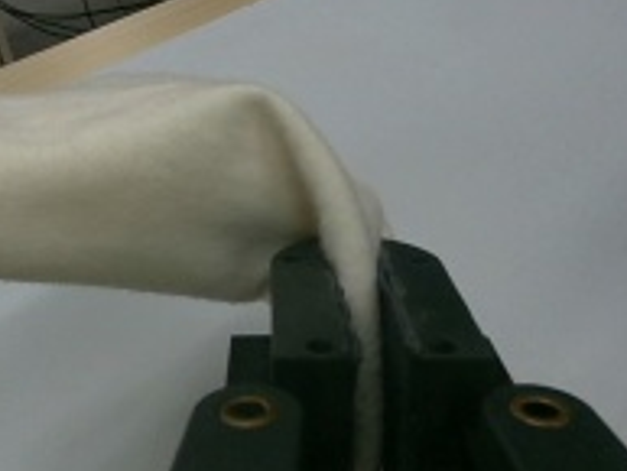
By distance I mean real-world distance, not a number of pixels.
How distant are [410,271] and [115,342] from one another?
0.188 m

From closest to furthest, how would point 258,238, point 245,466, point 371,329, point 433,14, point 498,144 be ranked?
point 245,466 → point 371,329 → point 258,238 → point 498,144 → point 433,14

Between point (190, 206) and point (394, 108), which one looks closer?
point (190, 206)

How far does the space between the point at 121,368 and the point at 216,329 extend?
0.122 ft

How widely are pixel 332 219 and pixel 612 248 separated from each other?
225 mm

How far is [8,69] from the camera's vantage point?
0.478 m

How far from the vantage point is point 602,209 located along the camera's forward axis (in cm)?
31.4

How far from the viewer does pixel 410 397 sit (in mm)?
77

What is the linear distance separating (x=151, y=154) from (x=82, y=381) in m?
0.164

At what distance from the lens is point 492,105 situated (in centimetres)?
38.3

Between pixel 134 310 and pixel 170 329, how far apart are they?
0.063 feet

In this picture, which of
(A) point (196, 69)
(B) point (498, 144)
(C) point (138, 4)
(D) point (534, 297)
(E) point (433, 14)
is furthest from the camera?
(C) point (138, 4)

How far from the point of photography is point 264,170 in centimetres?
11.4

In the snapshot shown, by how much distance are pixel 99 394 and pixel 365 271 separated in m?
0.173

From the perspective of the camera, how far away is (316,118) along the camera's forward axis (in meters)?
0.377

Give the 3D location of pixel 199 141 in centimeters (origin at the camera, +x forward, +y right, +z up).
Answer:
(10.9, -1.8, 1.5)

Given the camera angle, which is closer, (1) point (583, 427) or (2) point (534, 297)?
(1) point (583, 427)

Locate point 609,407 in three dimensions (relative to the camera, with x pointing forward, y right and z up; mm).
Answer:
(235, 98, -57)

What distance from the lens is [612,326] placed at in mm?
261

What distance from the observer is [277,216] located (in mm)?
119

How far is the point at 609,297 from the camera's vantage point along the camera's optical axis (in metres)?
0.273

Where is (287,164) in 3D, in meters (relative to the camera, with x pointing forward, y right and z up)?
(0.114, -0.004, 0.012)

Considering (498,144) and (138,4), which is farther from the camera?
(138,4)
